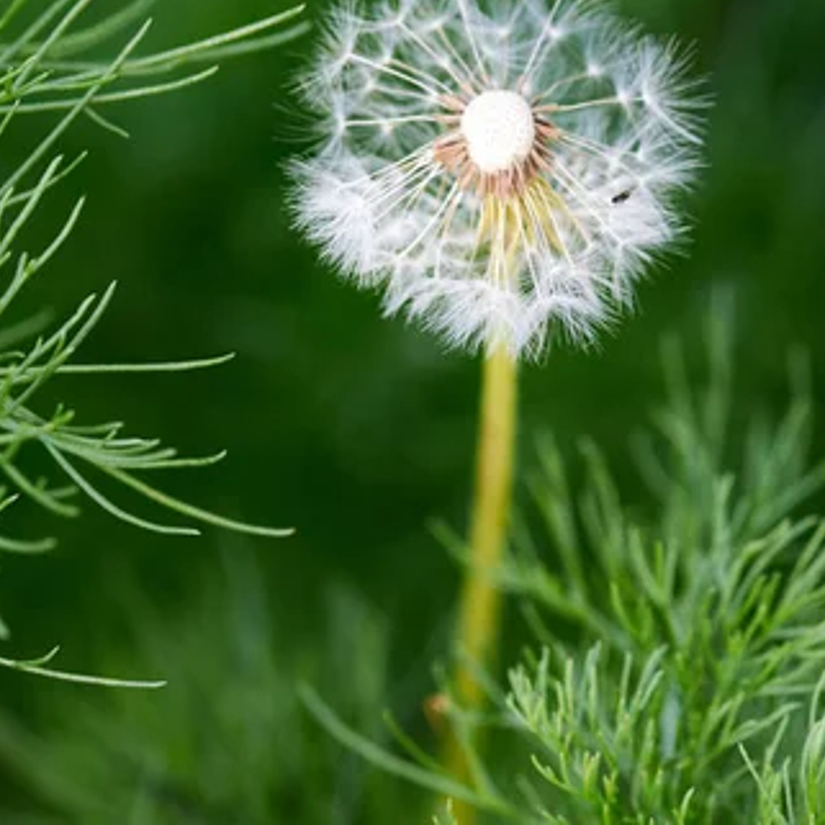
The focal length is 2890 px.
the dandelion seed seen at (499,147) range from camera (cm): 26.8
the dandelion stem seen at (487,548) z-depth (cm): 30.1
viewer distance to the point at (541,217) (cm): 28.4
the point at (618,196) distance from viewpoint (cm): 28.3
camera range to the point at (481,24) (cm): 29.9
